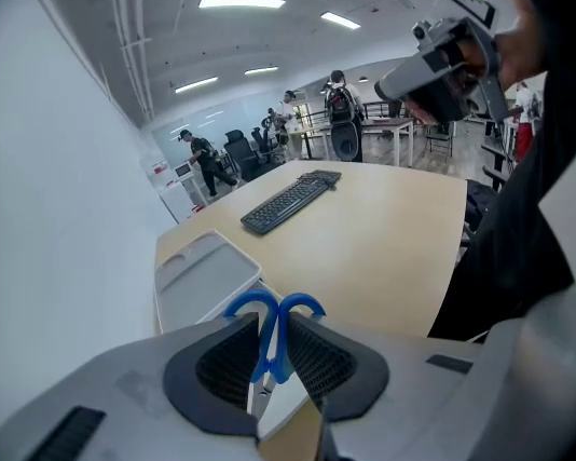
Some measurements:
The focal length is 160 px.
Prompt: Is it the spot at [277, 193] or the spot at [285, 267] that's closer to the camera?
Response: spot at [285, 267]

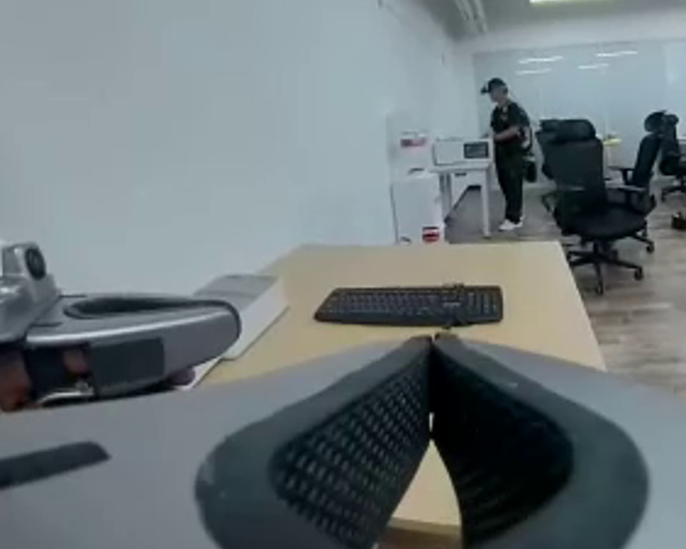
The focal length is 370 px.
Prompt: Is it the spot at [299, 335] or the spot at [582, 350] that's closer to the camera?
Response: spot at [582, 350]

